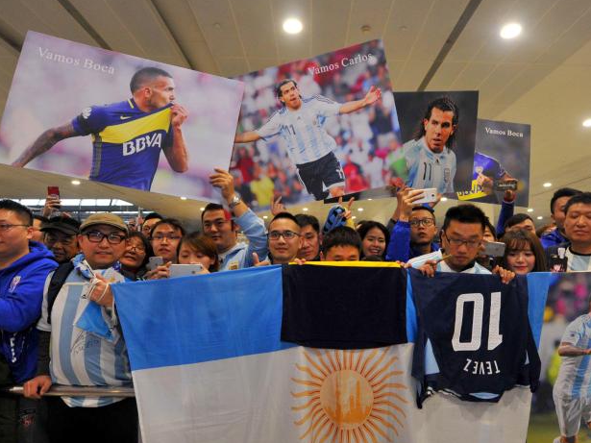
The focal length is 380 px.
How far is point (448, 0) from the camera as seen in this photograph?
465 cm

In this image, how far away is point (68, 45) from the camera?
90.5 inches

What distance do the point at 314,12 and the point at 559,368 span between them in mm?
4801

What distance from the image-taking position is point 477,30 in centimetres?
517

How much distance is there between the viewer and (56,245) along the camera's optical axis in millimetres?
3777

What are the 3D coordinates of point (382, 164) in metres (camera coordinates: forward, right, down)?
(2.37, 0.56, -0.35)

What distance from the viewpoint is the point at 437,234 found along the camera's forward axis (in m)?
3.51

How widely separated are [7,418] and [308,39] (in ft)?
17.6

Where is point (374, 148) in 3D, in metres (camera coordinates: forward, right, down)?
(2.38, 0.51, -0.45)

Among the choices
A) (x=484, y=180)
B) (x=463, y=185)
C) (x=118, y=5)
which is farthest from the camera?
(x=118, y=5)

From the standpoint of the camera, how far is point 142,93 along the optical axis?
2.32 m

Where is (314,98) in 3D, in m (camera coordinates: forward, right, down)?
(2.50, 0.14, -0.78)

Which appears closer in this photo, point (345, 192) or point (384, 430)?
point (384, 430)

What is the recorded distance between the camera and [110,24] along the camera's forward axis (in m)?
5.45

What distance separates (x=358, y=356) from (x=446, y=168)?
1864mm

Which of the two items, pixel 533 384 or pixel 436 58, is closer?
pixel 533 384

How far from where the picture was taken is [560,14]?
4816mm

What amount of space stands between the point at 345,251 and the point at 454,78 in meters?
5.32

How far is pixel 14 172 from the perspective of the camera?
1291cm

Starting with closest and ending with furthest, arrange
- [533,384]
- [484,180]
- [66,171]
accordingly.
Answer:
[533,384] → [66,171] → [484,180]

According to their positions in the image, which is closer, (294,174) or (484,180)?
(294,174)

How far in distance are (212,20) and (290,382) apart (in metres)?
4.97

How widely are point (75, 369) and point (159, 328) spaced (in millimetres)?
542
